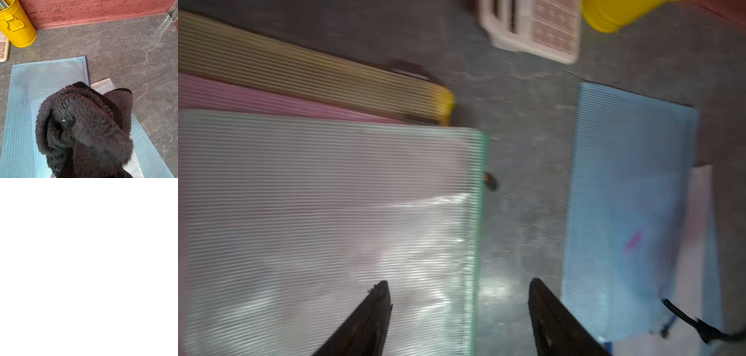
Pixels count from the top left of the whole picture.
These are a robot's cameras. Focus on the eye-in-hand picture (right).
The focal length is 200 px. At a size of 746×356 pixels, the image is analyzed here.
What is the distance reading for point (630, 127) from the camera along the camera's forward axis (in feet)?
0.952

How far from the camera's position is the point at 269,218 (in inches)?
6.58

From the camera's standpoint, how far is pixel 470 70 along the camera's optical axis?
0.700 ft

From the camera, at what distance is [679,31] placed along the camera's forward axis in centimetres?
30.5

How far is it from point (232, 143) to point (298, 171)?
0.161 feet

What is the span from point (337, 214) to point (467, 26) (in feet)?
0.711

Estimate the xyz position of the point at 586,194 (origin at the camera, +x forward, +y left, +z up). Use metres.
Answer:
(0.275, -0.175, -0.023)

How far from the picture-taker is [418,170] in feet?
0.661

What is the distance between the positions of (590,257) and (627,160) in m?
0.144

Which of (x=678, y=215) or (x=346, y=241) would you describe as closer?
(x=346, y=241)

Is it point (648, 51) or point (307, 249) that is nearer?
point (307, 249)

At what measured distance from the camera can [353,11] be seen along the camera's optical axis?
0.178m

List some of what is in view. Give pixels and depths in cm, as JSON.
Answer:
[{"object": "yellow-edged bag", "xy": [301, 68], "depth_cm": 16.8}, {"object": "pink bag", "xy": [254, 98], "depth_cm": 16.0}]

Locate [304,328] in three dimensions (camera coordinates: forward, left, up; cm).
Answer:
(17.9, 14.1, -12.9)

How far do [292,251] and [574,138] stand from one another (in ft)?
1.081

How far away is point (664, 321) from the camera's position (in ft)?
1.146

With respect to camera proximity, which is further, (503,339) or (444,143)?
(503,339)

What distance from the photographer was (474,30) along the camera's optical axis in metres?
0.211
